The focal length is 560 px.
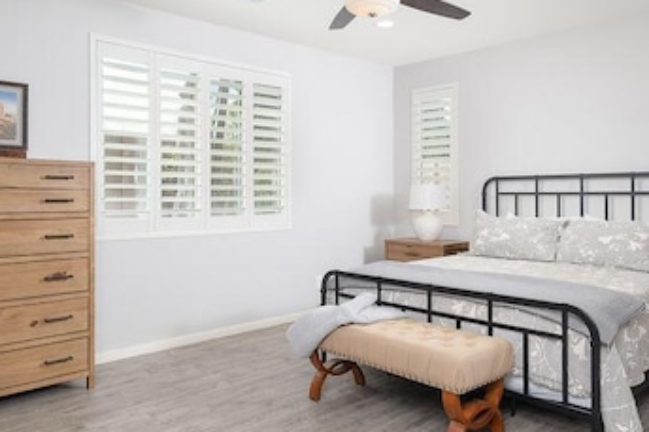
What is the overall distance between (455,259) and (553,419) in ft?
5.22

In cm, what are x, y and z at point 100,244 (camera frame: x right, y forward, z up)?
(-159, 408, -21)

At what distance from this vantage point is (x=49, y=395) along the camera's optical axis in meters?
3.44

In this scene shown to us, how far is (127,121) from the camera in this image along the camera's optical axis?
4219mm

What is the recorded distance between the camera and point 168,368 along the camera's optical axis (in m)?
3.90

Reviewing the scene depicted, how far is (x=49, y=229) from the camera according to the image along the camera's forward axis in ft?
11.1

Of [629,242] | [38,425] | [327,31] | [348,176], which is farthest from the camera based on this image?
[348,176]

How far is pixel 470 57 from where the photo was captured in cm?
538

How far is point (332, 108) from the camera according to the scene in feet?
18.3

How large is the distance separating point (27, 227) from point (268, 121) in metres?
2.31

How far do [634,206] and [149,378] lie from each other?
378 cm

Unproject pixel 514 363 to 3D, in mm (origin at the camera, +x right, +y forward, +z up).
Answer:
(960, 2743, -744)

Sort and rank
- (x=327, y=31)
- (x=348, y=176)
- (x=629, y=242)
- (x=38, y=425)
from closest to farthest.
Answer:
(x=38, y=425) < (x=629, y=242) < (x=327, y=31) < (x=348, y=176)

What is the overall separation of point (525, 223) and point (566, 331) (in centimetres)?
194

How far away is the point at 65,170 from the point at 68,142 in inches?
23.9

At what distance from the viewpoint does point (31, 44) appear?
3.82m

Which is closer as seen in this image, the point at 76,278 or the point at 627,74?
the point at 76,278

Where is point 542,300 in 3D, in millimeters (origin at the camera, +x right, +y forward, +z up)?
(1056, 2630, -412)

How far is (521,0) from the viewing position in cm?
397

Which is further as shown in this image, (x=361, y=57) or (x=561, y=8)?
(x=361, y=57)

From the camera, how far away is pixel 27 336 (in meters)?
3.31

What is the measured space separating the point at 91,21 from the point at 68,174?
4.19 feet

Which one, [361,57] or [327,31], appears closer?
[327,31]
